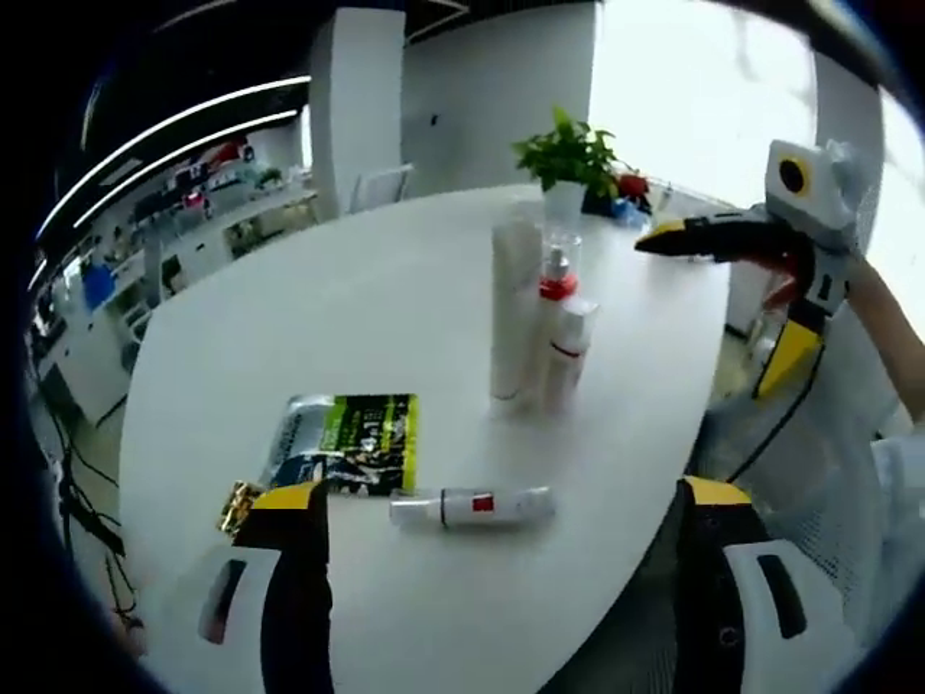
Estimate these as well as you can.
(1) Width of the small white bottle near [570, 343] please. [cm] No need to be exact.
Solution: approximately 3 cm
